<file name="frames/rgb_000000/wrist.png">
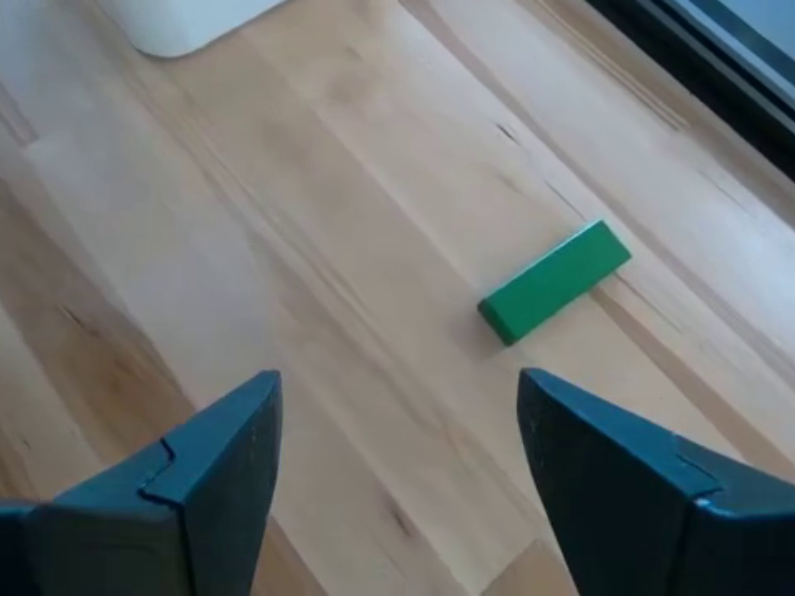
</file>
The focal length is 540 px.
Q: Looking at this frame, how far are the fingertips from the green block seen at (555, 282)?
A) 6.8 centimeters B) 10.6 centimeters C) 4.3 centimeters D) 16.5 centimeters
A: D
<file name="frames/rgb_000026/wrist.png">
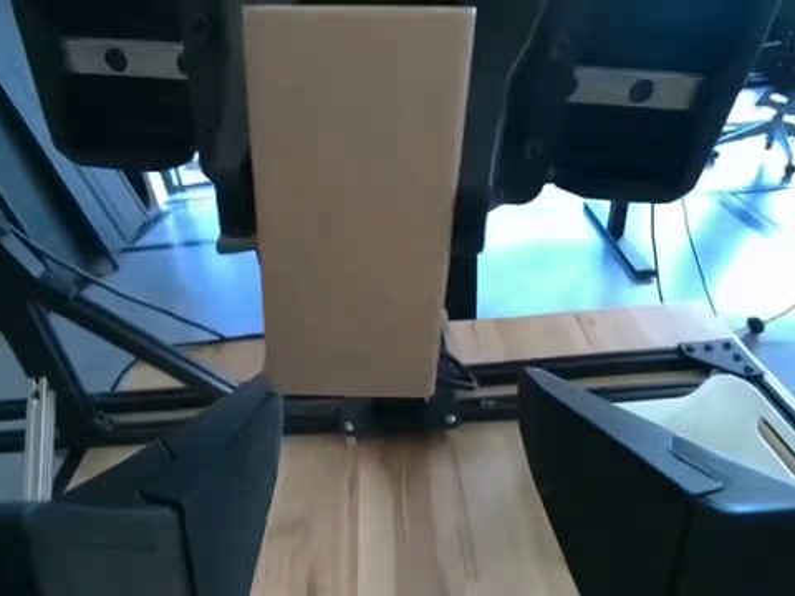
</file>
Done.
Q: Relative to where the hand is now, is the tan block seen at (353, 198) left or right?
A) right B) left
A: B
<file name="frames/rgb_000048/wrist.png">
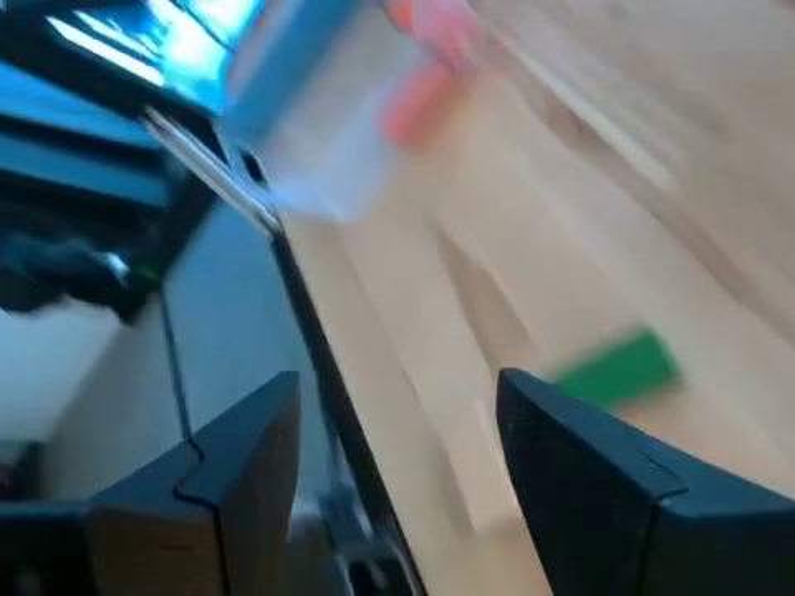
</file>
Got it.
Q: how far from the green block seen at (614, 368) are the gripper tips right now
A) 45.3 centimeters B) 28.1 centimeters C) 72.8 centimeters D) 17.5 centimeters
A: D
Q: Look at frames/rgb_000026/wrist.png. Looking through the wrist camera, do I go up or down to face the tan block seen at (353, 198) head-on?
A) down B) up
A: B
